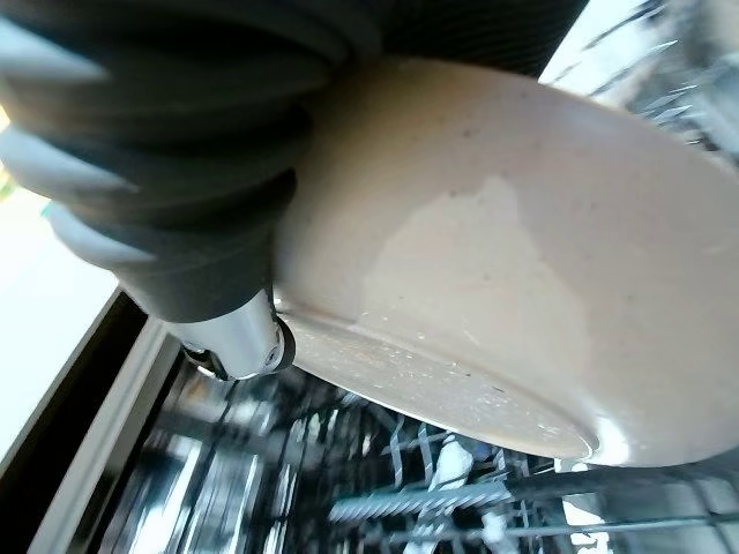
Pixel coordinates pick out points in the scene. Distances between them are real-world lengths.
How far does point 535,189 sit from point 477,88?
2.2cm

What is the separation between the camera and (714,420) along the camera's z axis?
0.309 ft

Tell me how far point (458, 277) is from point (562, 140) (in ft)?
0.11

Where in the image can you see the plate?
(485, 264)

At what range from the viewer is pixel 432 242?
0.08 m

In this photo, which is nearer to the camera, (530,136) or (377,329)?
(530,136)

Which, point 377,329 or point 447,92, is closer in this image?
point 447,92

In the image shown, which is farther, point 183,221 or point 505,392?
point 505,392

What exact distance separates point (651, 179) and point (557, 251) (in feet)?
0.06

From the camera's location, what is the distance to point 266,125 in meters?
0.06

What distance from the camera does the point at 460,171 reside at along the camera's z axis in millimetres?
74

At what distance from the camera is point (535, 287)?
0.261 ft

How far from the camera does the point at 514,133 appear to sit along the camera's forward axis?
68 millimetres

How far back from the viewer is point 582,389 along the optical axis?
9.5cm

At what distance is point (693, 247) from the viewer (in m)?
0.07

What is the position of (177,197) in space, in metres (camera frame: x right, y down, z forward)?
(-0.029, -0.016, 0.061)

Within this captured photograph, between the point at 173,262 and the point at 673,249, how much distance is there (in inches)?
3.88

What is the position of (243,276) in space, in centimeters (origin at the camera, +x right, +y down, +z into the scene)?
(-2.7, -0.4, 8.8)
